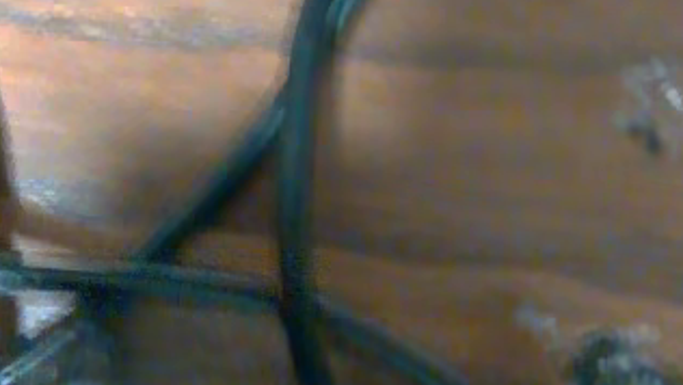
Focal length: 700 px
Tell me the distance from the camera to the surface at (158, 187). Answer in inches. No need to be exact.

4 inches.

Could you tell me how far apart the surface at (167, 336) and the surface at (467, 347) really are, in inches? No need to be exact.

2 inches.

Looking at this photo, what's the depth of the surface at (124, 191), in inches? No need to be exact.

4 inches.

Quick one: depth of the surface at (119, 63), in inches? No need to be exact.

4 inches.

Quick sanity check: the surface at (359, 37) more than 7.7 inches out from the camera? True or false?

False.

